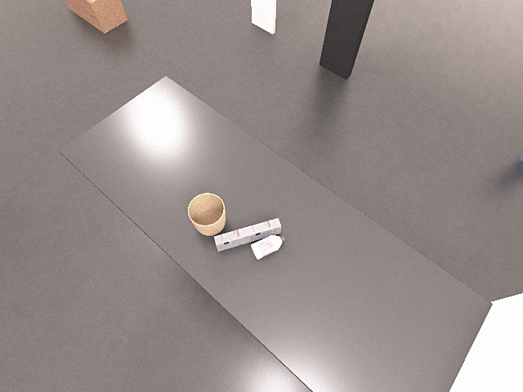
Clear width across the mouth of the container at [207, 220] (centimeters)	11.9
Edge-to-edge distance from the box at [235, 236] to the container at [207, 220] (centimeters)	2.4
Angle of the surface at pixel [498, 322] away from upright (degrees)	0
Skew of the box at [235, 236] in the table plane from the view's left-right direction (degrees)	17
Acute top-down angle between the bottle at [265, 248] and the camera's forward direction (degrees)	63
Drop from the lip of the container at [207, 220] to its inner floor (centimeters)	10.8
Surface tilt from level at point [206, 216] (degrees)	1
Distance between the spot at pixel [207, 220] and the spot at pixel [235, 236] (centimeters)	15.8
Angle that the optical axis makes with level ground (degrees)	62
